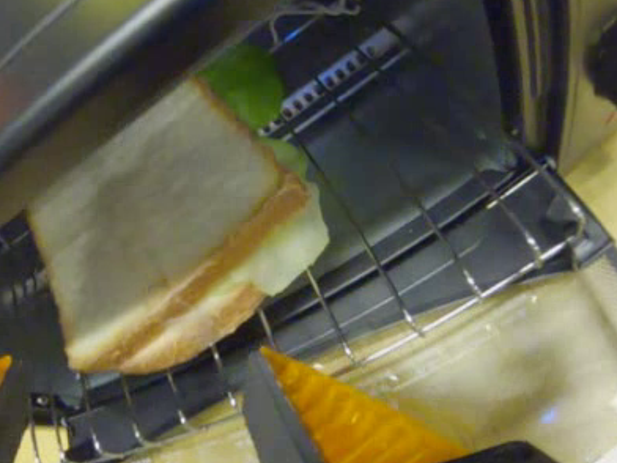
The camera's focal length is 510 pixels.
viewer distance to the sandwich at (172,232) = 6.0 in.
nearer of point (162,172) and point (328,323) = Point (162,172).
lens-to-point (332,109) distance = 9.6 in.
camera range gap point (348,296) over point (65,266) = 1.7 in.
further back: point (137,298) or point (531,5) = Point (137,298).
